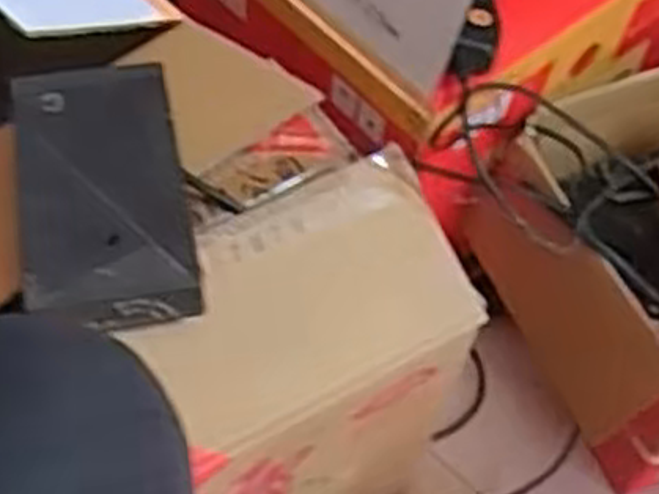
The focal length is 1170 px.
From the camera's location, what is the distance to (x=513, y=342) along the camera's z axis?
97.6cm

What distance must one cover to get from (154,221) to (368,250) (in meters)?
0.12

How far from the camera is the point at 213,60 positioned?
2.549 feet

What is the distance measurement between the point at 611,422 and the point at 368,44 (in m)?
0.32

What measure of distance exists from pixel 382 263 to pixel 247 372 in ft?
0.32

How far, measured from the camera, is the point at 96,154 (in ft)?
2.12

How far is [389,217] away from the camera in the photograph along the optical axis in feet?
2.22

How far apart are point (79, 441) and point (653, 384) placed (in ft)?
1.78

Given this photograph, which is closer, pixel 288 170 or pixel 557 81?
pixel 288 170

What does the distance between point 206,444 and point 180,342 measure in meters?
0.06

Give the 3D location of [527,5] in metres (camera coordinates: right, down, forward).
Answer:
(0.147, -0.180, 0.866)

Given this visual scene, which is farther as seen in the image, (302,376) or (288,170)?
(288,170)

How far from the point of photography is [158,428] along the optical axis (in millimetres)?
380

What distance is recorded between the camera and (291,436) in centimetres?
66.4

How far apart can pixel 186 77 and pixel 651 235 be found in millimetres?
413

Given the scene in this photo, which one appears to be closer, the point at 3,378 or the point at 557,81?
the point at 3,378

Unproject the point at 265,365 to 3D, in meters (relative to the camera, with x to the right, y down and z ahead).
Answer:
(-0.036, 0.064, 0.649)

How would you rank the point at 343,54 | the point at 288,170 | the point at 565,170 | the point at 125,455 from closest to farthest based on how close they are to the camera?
the point at 125,455
the point at 288,170
the point at 343,54
the point at 565,170

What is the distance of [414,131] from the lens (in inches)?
31.00

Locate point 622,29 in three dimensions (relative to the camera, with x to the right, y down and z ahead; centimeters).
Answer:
(23.2, -17.3, 93.0)

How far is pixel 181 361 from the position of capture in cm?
64.0

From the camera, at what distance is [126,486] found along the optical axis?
366 mm

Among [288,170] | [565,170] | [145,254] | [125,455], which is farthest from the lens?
[565,170]
